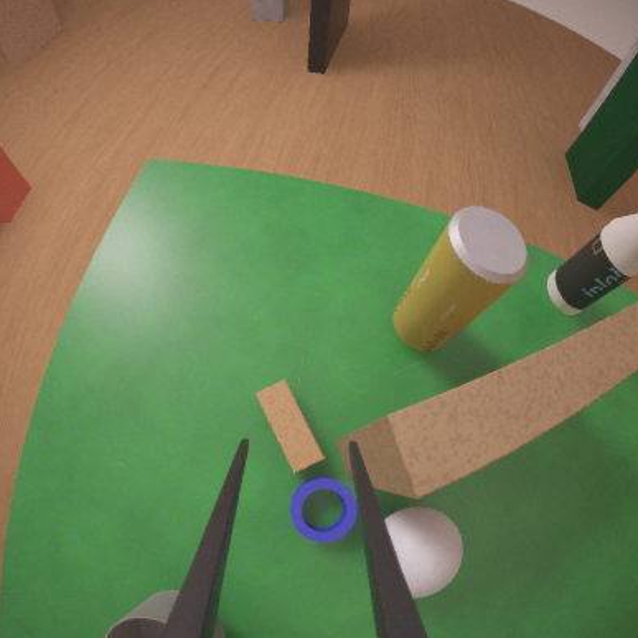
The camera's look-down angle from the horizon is 67°.
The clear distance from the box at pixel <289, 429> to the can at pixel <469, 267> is 101 mm.
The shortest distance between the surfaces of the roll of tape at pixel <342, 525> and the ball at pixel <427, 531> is 16 mm.
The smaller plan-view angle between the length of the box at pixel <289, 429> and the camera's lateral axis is 63°.
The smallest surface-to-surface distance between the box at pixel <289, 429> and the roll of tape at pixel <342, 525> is 10 mm.
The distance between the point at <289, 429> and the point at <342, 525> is 79 mm.
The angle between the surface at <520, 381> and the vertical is 90°.
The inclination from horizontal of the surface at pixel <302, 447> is 0°.
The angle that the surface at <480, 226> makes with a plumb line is 90°.
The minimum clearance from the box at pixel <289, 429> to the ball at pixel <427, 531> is 62 mm.
